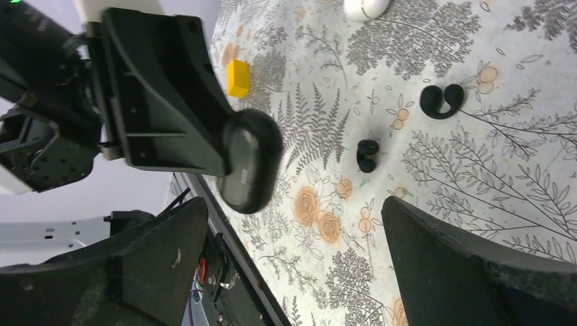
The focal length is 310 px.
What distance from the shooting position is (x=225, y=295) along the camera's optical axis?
0.439 meters

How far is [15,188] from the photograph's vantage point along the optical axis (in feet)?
0.943

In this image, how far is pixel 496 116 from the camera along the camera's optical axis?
0.174 meters

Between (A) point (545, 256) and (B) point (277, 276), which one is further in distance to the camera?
(B) point (277, 276)

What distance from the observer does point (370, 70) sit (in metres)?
0.261

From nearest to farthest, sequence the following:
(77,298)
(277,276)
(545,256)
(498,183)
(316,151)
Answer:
(77,298) < (545,256) < (498,183) < (316,151) < (277,276)

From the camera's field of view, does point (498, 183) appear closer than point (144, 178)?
Yes

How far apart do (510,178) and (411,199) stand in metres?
0.063

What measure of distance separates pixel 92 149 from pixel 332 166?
222 mm

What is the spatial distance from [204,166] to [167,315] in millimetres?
95

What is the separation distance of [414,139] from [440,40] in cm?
7.0

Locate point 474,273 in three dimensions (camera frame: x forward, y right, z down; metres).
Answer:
(0.072, 0.044, 0.026)

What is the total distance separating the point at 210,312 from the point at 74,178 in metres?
0.289

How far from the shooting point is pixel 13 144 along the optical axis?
0.266 m

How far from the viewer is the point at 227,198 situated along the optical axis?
186mm

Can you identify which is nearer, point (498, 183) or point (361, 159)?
point (498, 183)

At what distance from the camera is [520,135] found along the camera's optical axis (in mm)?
163

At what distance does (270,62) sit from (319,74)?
11.6 cm

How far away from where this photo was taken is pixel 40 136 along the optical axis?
26.9 centimetres

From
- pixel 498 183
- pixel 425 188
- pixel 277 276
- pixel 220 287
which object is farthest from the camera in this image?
pixel 220 287

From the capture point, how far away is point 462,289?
0.077 metres

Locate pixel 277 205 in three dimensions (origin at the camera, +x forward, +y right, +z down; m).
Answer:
(0.358, -0.013, 0.049)

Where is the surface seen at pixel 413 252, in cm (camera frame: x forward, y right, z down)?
(10.9, 4.5, 3.2)
